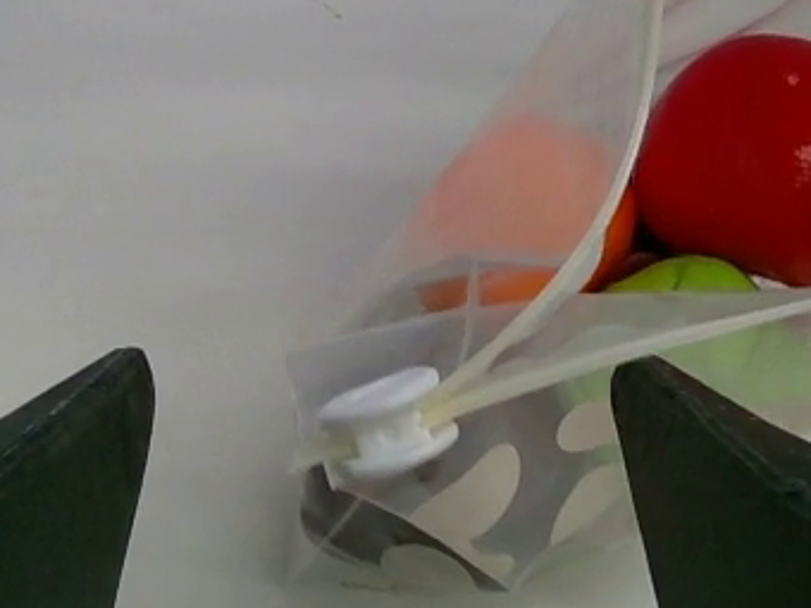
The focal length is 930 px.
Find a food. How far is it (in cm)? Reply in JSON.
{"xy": [764, 134], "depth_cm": 25.1}
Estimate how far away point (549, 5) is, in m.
0.513
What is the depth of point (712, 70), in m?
0.269
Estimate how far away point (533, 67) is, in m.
0.464
